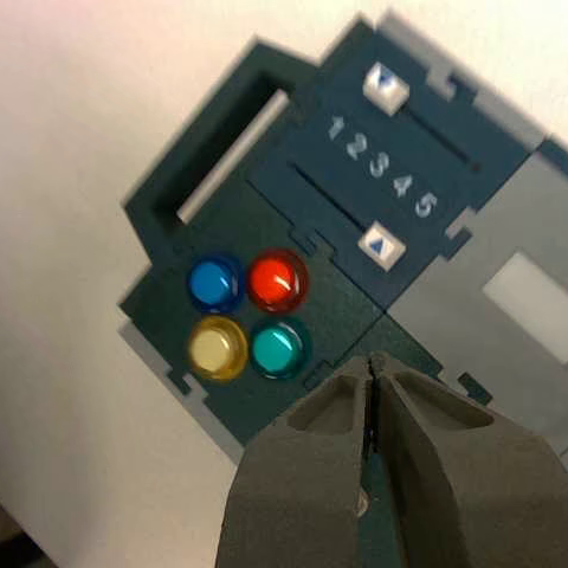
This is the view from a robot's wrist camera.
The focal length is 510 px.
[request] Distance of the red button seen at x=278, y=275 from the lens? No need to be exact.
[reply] 10 in
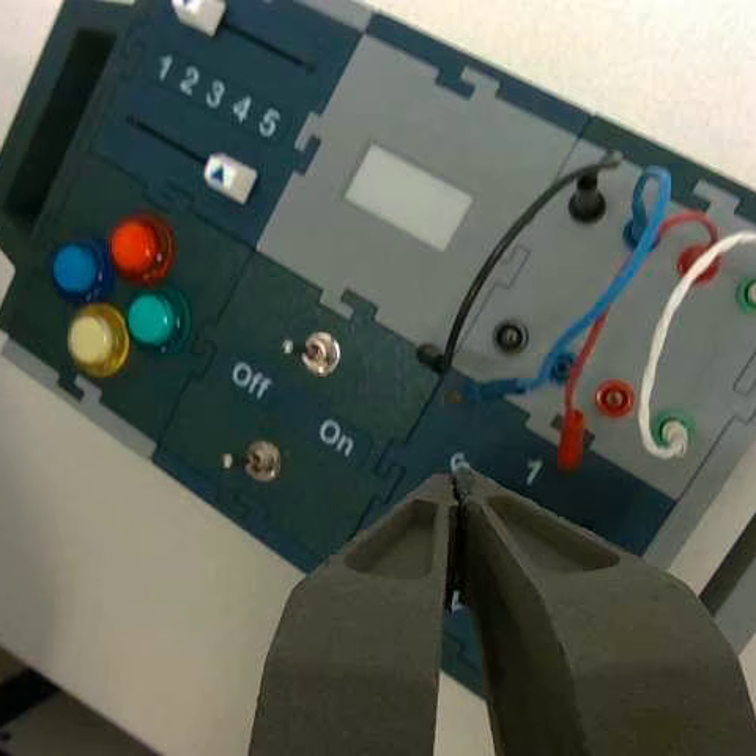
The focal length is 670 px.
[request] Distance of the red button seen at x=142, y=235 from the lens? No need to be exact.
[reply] 12 in
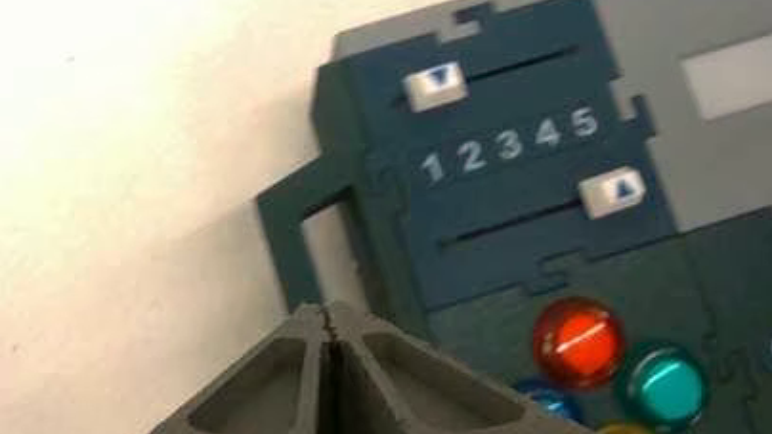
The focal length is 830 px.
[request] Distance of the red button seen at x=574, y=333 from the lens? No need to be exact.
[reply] 11 in
